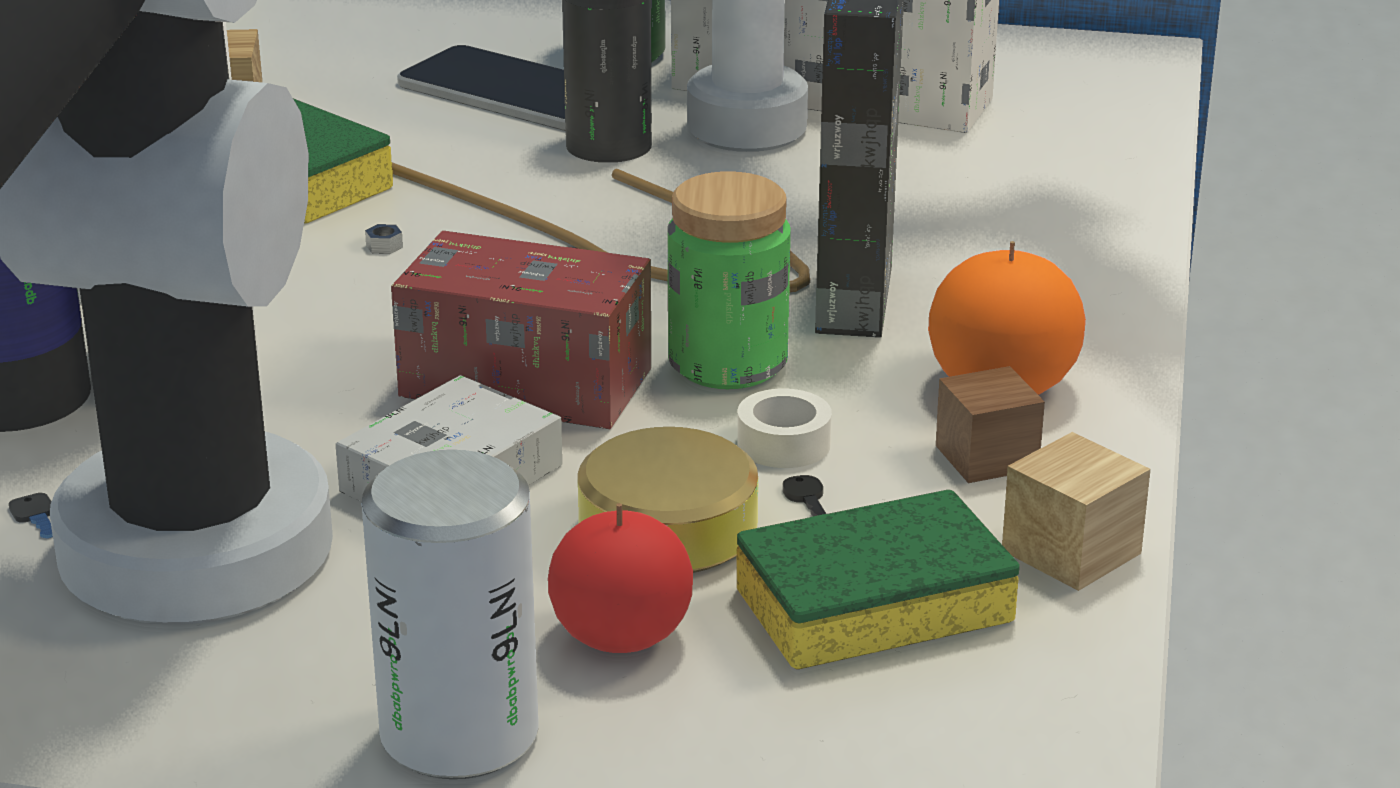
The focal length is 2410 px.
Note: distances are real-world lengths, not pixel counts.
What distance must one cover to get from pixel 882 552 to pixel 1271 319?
2.254 metres

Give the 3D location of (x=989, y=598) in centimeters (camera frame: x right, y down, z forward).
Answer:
(12.8, 9.1, 106.9)

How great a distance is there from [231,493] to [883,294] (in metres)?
0.394

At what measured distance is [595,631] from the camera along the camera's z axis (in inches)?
40.77

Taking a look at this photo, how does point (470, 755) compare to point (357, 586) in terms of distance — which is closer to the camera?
point (470, 755)

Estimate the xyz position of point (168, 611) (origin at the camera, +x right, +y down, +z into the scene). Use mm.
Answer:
(-236, 97, 1072)

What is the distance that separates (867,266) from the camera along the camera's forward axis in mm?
1300

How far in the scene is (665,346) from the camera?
131.2 cm

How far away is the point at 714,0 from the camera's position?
4.999 ft

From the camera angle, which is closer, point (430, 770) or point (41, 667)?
point (430, 770)

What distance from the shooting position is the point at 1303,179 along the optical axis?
3.616 m

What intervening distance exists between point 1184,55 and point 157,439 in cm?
89.4

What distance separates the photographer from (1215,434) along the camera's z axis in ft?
9.684

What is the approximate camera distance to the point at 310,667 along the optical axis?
1.052 m

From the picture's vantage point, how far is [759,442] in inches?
47.13

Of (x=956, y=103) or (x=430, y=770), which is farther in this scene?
(x=956, y=103)

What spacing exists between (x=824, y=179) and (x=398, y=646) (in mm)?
430
